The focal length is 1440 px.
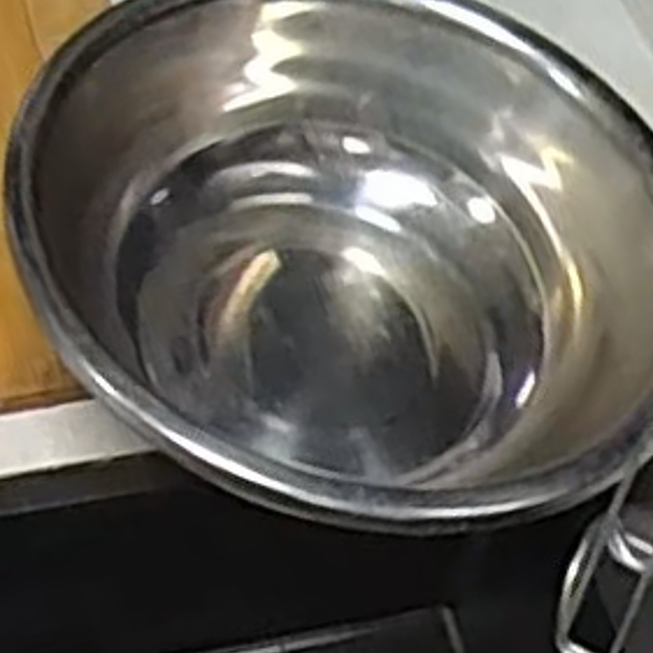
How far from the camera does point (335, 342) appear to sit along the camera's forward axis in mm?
777

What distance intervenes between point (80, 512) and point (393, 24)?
12.44 inches

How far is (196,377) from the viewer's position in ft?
2.496

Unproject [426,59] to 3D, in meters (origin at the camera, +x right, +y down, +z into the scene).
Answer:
(0.054, -0.147, 0.807)

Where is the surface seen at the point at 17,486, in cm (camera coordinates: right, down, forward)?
(-15.6, 8.1, 71.6)

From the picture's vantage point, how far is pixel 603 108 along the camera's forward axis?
2.577 ft

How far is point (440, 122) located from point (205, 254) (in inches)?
5.94

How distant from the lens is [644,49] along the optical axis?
98.5 centimetres

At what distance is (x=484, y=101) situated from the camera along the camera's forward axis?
0.809 metres

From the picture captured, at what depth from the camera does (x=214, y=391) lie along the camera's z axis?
0.761 m

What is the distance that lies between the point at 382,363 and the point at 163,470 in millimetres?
132

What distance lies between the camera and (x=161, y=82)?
73.6cm

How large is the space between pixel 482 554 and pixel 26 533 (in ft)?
0.985

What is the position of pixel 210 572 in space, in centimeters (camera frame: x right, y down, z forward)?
(-6.4, 13.6, 79.0)

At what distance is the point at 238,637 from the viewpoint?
33.95 inches

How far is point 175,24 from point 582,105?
22.2cm

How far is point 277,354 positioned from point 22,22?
0.287 m

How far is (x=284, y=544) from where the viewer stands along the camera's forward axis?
0.779 m
